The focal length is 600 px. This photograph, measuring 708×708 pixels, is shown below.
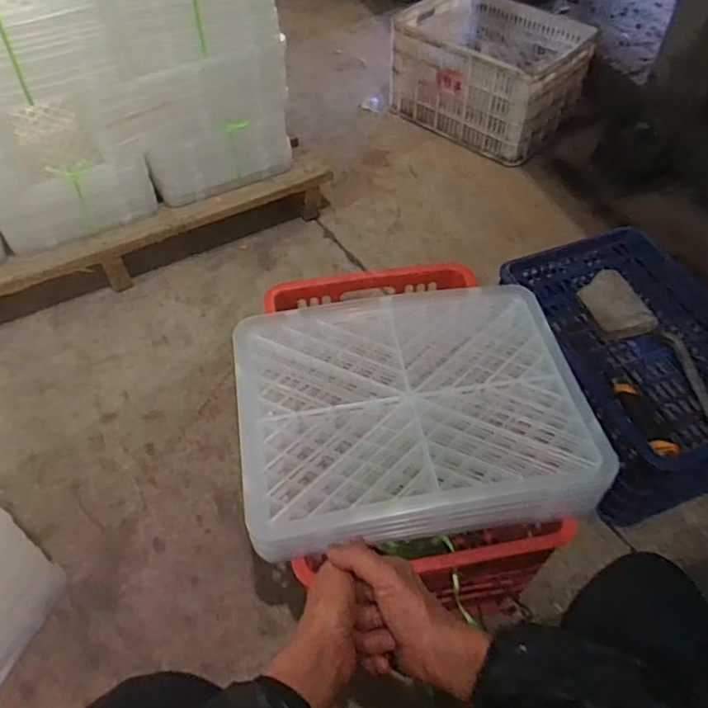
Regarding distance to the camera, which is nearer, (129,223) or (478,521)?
(478,521)

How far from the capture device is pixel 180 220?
1306 mm

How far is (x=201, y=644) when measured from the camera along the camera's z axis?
0.88m

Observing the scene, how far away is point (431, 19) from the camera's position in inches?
64.13

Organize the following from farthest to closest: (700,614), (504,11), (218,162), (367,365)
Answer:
(504,11)
(218,162)
(367,365)
(700,614)

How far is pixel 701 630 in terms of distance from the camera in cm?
47.5

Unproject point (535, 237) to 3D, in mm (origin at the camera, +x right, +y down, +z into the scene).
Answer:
(421, -272, 1389)

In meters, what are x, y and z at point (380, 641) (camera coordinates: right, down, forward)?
(0.022, 0.239, 0.495)

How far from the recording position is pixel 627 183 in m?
1.63

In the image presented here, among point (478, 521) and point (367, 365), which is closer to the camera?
point (478, 521)

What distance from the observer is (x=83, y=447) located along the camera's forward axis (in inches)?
42.73

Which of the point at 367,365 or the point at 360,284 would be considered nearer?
the point at 367,365

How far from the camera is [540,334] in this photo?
0.81 meters

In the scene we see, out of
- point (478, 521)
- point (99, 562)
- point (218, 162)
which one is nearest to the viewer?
point (478, 521)

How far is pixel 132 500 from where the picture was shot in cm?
101.9

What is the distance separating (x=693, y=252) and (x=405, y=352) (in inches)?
42.44

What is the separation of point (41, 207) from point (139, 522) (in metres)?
0.64

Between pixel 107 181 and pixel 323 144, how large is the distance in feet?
2.18

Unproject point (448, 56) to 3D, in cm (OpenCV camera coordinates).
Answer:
(24.0, -75.6, 151.8)

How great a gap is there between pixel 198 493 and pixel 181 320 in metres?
0.41

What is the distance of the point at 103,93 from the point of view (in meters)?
1.10

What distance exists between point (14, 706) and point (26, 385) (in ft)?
1.88

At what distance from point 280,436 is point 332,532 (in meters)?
0.15
